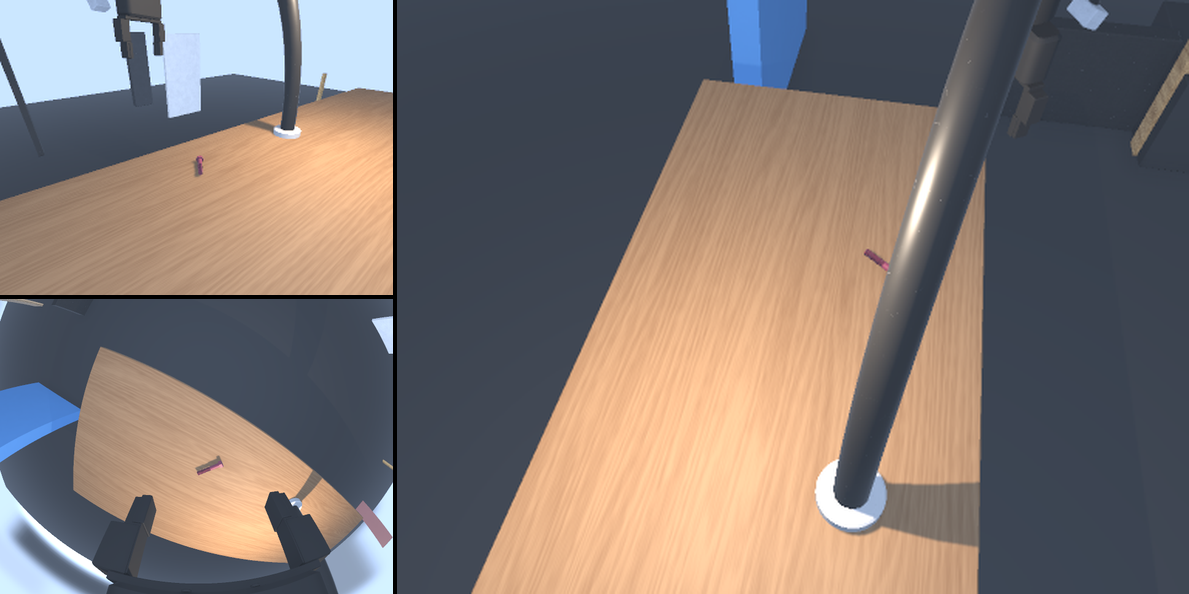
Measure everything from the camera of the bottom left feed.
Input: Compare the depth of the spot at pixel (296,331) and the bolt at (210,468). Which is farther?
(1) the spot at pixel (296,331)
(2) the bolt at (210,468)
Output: 1
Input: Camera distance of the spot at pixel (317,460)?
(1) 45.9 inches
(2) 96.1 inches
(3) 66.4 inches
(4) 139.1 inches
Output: 1
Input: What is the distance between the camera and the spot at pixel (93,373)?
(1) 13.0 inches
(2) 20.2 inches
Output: 1
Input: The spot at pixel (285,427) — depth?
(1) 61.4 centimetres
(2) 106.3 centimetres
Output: 2
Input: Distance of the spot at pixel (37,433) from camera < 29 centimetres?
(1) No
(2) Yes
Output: 1
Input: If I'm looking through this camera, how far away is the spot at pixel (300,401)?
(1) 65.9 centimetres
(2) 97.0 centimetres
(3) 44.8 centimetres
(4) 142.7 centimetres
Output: 2
